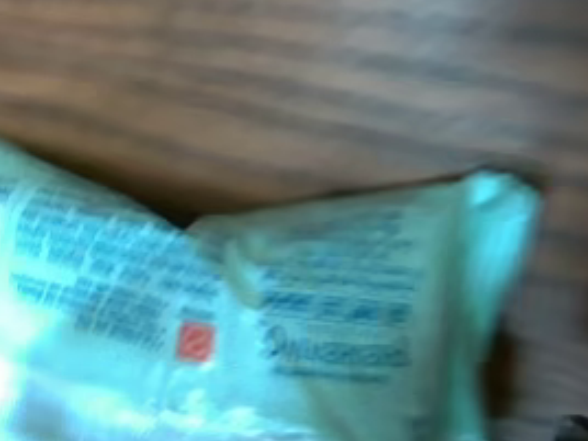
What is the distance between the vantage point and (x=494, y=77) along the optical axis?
0.113 m

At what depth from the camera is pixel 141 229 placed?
120 millimetres

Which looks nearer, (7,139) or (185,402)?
(185,402)

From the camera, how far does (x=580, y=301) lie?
4.64 inches

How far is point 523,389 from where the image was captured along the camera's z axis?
12.5cm

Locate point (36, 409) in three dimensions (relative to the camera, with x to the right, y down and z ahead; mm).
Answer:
(-45, 33, 121)

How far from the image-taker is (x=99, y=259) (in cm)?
12.0

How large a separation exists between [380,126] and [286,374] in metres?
0.044

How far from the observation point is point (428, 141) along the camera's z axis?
119 mm

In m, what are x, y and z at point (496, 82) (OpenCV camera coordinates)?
(0.031, -0.022, 0.113)

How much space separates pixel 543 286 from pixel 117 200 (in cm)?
7.6

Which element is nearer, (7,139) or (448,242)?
(448,242)

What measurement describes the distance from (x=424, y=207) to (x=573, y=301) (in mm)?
29

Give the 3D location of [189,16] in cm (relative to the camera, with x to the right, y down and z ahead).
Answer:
(-1.9, -3.7, 12.6)

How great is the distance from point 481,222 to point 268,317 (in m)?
0.037

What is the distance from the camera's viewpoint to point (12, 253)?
0.126 meters

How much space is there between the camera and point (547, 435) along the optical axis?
12.6cm

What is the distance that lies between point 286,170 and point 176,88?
26 mm

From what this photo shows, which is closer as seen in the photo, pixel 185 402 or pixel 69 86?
pixel 185 402

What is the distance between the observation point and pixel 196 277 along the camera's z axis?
114 millimetres
